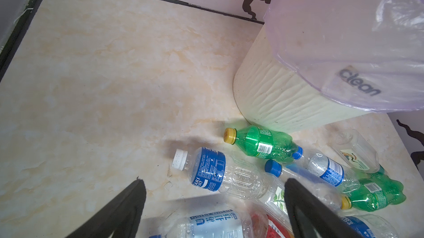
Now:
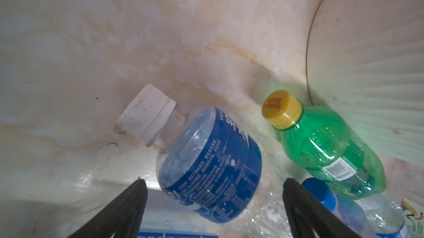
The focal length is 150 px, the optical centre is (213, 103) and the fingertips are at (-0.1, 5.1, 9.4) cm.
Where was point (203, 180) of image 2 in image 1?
[204, 168]
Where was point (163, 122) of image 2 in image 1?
[185, 160]
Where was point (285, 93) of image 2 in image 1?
[227, 129]
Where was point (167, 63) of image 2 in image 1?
[178, 139]
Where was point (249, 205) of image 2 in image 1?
[225, 173]
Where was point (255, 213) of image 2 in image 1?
[228, 176]
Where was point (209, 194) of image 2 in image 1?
[208, 173]
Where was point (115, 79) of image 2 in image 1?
[162, 155]
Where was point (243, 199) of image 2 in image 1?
[221, 171]
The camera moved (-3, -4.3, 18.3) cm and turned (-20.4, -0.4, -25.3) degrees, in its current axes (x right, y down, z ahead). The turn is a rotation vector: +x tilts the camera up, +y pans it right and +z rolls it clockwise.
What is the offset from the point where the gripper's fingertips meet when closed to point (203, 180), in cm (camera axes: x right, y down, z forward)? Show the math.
In image 1: (204, 168)
Lens distortion: small, but non-square pixels can throw off triangulation
Depth by eye ≈ 8.0 cm
Right of the camera ≈ -0.5 cm
Down from the camera ≈ 3.8 cm
From the fingertips = (right, down, depth) - fingertips = (-0.5, 3.8, 8.0) - (-0.1, 5.1, 9.4) = (-0.4, -1.3, -1.4) cm
Between the fingers? maybe
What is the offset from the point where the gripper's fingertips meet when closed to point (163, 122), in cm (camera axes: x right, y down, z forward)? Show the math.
In image 1: (185, 160)
Lens distortion: small, but non-square pixels can throw off triangulation
Depth by eye ≈ 8.7 cm
Right of the camera = (x - centre x) · depth / focal length = (163 - 213) · 8.7 / 150 = -2.9 cm
Down from the camera = (y - centre y) · depth / focal length = (122 - 103) · 8.7 / 150 = 1.1 cm
From the fingertips = (right, down, depth) - fingertips = (-2.9, 1.1, 8.7) - (-0.1, 5.1, 9.4) = (-2.8, -4.0, -0.7) cm
Between the fingers? no
